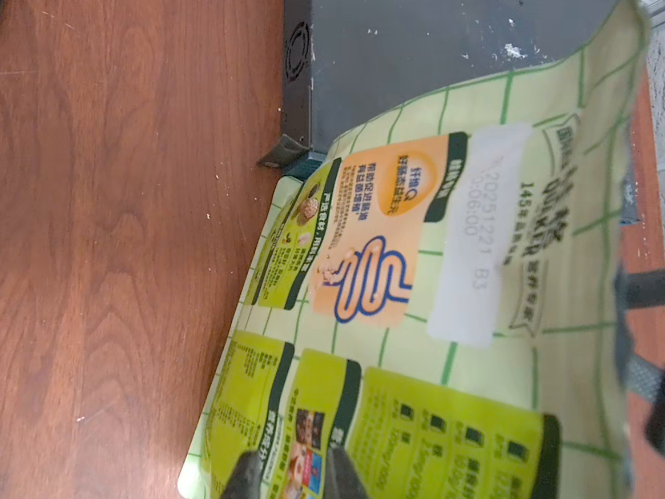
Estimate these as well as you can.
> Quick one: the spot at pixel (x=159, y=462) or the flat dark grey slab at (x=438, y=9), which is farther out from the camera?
The flat dark grey slab at (x=438, y=9).
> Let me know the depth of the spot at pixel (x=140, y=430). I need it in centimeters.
Roughly 21.5 centimeters.
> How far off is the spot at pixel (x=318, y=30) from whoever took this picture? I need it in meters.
Roughly 0.256 meters.
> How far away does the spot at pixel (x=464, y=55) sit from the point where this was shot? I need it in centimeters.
Roughly 33.3 centimeters.
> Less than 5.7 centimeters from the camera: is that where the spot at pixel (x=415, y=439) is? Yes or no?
No.
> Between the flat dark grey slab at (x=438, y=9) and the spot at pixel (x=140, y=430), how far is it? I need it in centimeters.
Roughly 35.9 centimeters.
